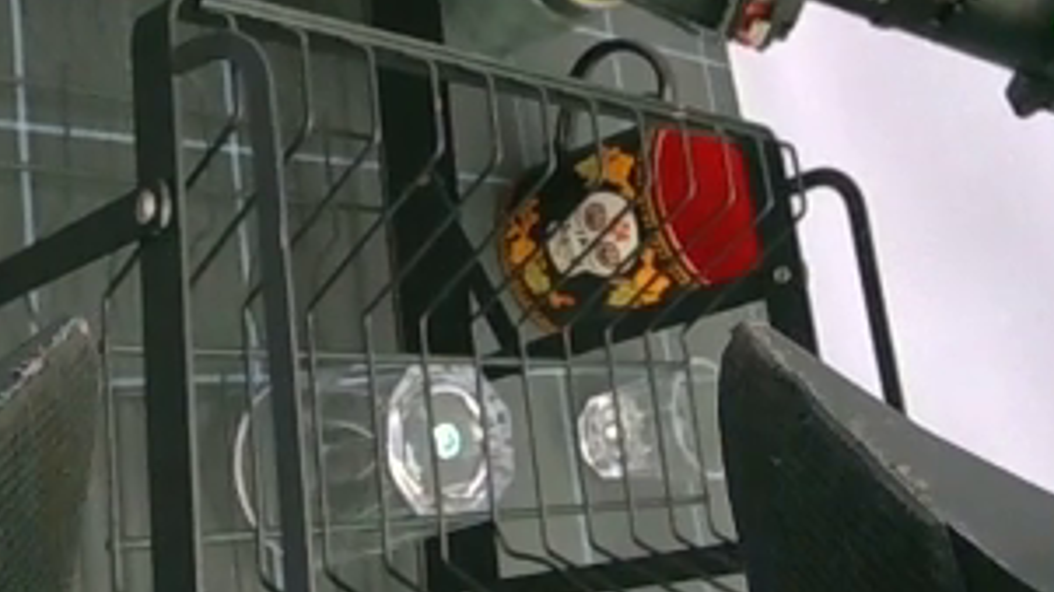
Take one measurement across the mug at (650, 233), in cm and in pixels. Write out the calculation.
Actual size ≈ 14.2 cm
Edges: (505, 213), (761, 250)
Apparent size = √((761 − 505)² + (250 − 213)²) = 259 px
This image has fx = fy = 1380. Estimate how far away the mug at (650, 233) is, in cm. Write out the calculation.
Depth = focal length × actual size ÷ apparent size = 1380 × 14.2 ÷ 259 = 75.7 cm
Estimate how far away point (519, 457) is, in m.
0.727
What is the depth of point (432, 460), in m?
0.530
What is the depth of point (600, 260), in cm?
71.7
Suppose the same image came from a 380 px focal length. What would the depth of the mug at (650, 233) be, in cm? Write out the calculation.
Depth = focal length × actual size ÷ apparent size = 380 × 14.2 ÷ 259 = 20.8 cm
